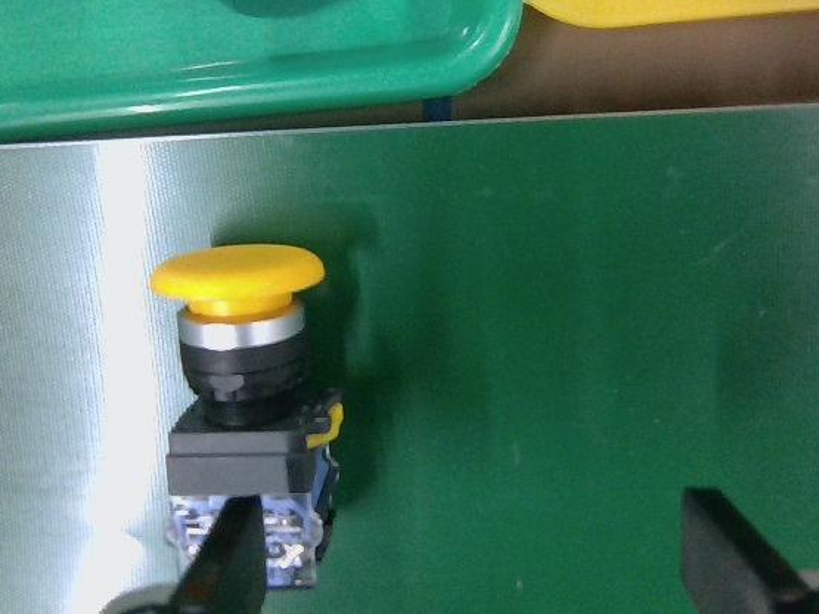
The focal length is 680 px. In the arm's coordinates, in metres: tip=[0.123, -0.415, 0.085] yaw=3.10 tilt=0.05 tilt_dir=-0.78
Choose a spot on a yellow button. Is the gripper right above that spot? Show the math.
Yellow button: pixel (232, 282)
Spot straight below the gripper: (466, 469)
Error right in the picture ≈ -0.053 m
Error up in the picture ≈ 0.055 m
Picture right, in the arm's axes = (cos(yaw), sin(yaw)) = (cos(3.10), sin(3.10)) = (-0.999, 0.042)
Picture up, in the arm's axes = (-sin(yaw), cos(yaw)) = (-0.042, -0.999)
Move = error right × picture right + error up × picture up = -0.053 × (-0.999, 0.042) + 0.055 × (-0.042, -0.999) = (0.051, -0.057) m
Target = tip + move = (0.123, -0.415) + (0.051, -0.057) = (0.174, -0.472) m
Length of the move = √(0.051² + (-0.057)²) = 0.076 m
Lined up (within 0.02 m)? 0.076 ≥ 0.02, so no
